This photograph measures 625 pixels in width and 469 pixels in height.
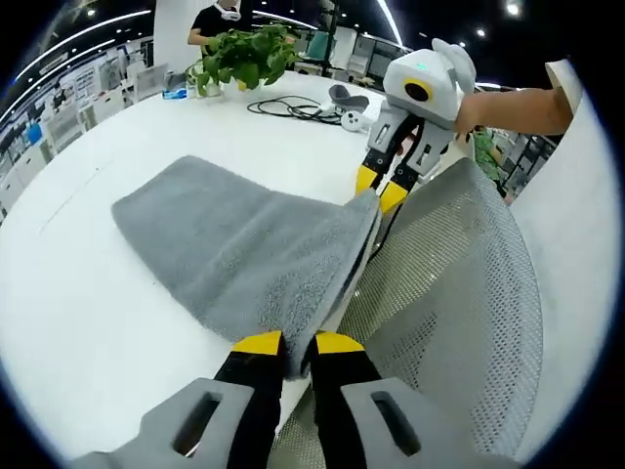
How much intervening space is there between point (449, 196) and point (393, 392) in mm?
240

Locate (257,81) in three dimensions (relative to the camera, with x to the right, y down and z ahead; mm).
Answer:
(-153, -493, 503)

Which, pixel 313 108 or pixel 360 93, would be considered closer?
pixel 313 108

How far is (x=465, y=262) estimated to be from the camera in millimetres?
148

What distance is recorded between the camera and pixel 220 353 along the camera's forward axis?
0.529 feet

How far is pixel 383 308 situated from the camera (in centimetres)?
19.5

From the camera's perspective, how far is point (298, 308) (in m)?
0.122

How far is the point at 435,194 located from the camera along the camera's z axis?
0.770ft

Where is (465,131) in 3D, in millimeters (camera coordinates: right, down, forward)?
(189, -127, 166)

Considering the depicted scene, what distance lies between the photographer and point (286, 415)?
0.134 metres

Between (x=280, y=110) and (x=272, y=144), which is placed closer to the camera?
(x=272, y=144)

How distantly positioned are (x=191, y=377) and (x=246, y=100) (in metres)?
0.795

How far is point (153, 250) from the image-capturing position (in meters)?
0.204

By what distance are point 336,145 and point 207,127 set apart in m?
0.328

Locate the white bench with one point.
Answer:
[88,322]

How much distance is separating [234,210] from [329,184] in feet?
0.560

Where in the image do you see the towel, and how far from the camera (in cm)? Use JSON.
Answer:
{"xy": [244, 259], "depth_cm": 20.5}

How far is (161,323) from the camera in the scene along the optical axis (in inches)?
6.38

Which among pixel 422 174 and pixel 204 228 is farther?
pixel 204 228
